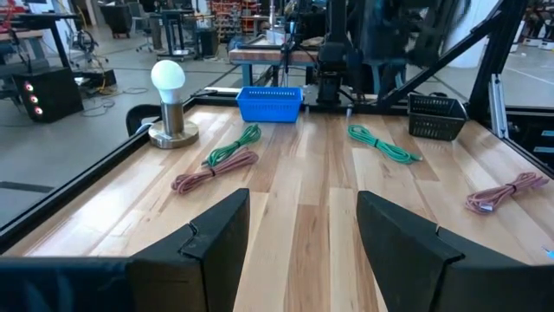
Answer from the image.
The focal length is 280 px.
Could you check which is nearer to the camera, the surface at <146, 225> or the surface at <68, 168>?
The surface at <146, 225>.
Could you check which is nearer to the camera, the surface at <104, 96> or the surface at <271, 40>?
The surface at <271, 40>.
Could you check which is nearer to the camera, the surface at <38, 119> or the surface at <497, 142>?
The surface at <497, 142>.
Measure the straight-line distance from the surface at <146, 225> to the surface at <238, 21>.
16.4 ft.
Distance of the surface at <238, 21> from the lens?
15.5 ft.
